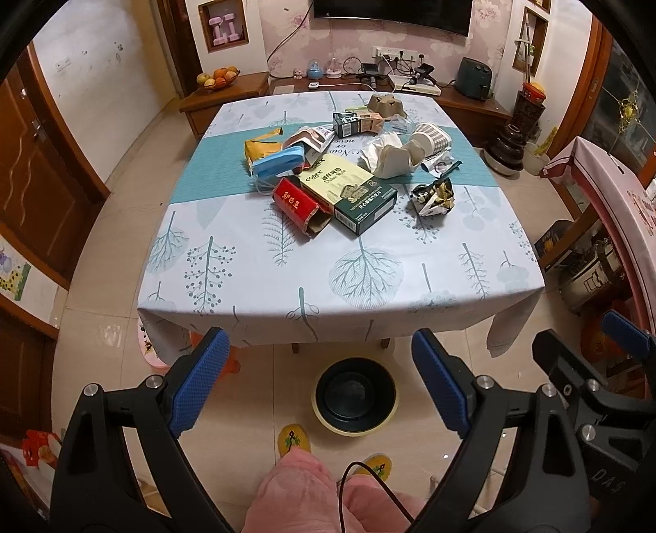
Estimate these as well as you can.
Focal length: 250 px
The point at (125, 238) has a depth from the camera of 132.6 cm.
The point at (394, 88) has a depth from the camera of 136.5 cm.
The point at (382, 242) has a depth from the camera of 37.1 cm.
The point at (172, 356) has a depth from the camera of 44.2 cm.
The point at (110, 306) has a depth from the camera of 107.2 cm.
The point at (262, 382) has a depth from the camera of 92.3 cm.
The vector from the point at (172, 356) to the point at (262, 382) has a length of 57.1 cm.
